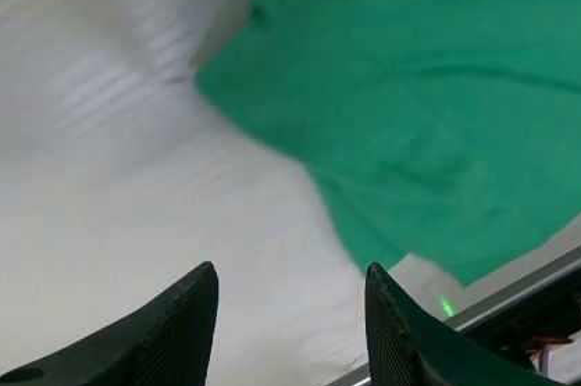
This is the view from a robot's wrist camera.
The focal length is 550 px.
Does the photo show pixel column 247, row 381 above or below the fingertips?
Pixel column 247, row 381 appears below the fingertips in the photo.
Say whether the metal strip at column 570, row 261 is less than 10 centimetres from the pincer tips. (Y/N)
N
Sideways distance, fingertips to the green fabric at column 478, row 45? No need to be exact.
From here, 7 centimetres right.
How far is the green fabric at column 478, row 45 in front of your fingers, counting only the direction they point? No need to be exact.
I'd say 9 centimetres.
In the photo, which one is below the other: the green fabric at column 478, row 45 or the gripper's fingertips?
The gripper's fingertips appear below the green fabric at column 478, row 45 in the photo.
